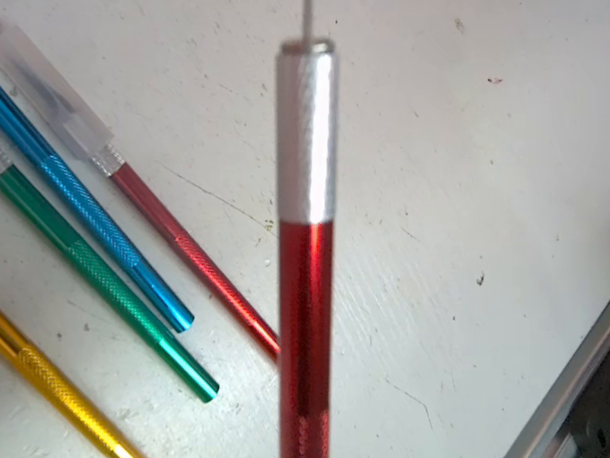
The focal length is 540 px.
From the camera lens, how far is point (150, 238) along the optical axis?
178 mm

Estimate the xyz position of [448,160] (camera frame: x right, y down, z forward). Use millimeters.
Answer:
(70, -32, 260)

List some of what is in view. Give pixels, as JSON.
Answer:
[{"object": "bare-bladed red knife", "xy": [302, 293]}]

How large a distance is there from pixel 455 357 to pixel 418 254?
1.99 inches

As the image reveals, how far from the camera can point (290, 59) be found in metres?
0.062

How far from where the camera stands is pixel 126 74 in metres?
0.176

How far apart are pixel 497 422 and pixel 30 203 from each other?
22.9 cm

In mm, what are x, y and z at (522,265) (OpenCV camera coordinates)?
(115, 17, 287)

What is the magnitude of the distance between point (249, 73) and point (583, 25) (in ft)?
0.815

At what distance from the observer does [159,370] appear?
178mm

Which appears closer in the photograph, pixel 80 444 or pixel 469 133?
pixel 80 444

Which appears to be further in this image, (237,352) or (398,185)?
(398,185)

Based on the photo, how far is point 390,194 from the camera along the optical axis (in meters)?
0.238

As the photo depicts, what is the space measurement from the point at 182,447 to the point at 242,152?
9.8 centimetres

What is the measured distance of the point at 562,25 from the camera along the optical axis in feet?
1.062

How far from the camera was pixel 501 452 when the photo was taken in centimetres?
26.9

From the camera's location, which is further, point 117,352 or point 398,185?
point 398,185

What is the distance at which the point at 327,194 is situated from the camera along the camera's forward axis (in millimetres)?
67
